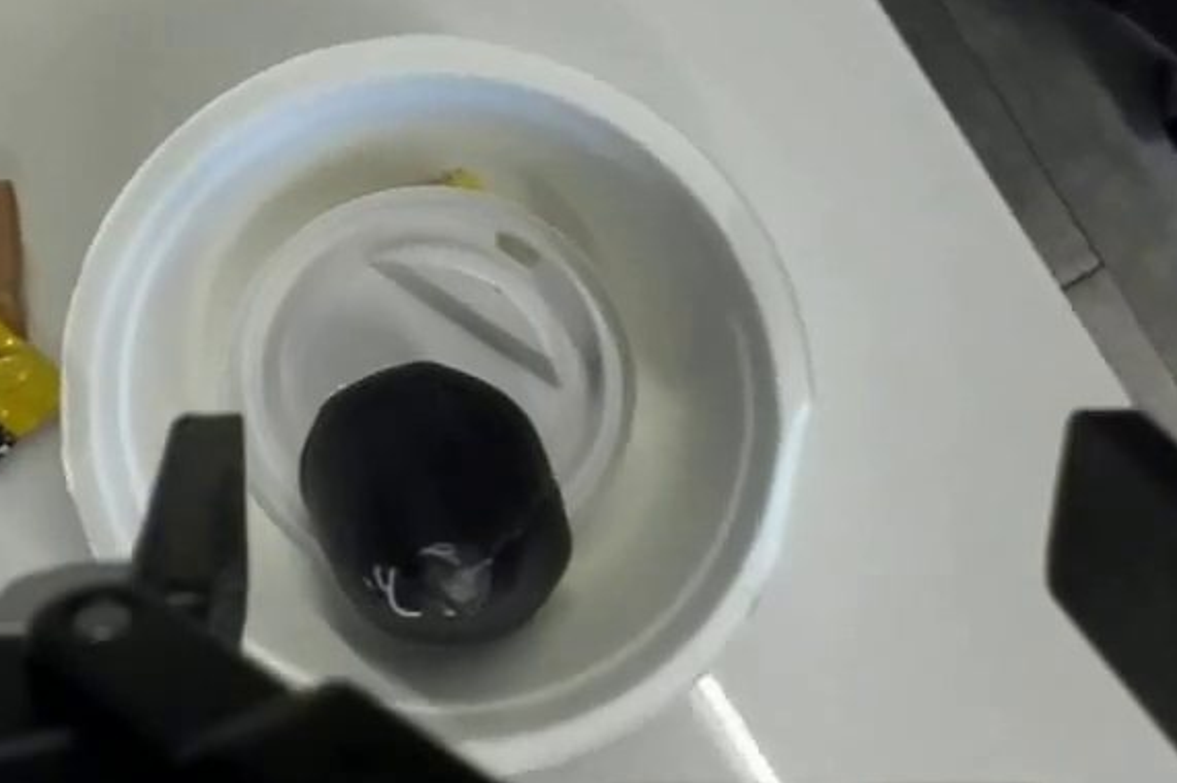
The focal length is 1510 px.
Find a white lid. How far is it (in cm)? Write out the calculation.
Pixel: (421, 275)
Edge pixels: (242, 378), (625, 351)
Apparent size = sqrt((625 - 242)**2 + (378 - 351)**2) = 384 px
True size ~ 8.8 cm
Distance = focal length * true size / apparent size = 1510 * 8.8 / 384 = 34.6 cm
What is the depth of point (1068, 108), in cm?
111.3
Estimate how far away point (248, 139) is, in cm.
30.9
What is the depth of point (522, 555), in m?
0.306
